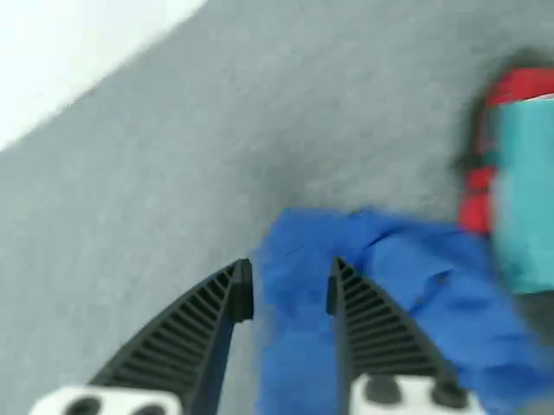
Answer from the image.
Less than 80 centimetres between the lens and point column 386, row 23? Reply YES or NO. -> YES
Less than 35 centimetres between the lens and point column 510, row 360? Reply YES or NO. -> YES
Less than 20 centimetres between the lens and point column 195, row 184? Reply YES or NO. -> NO
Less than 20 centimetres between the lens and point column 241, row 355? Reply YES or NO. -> NO
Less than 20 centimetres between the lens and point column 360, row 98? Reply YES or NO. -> NO
